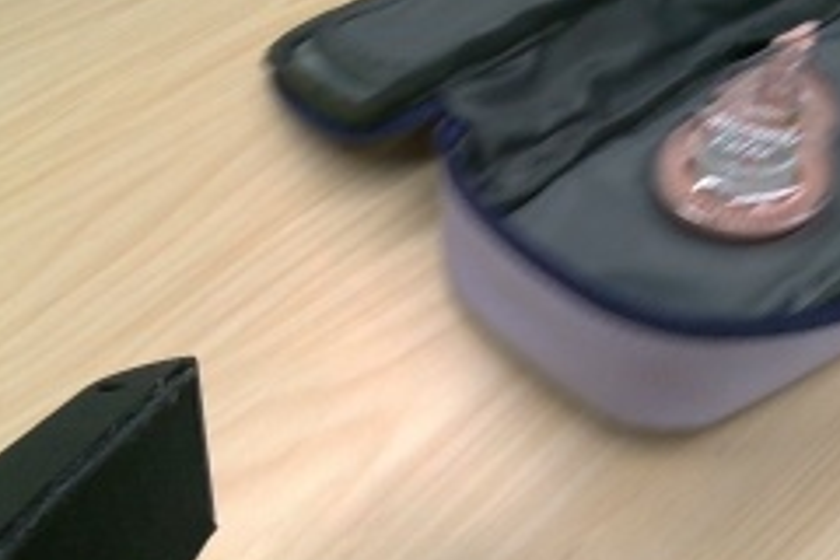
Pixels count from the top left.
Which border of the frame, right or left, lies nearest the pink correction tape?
right
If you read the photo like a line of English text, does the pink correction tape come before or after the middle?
after
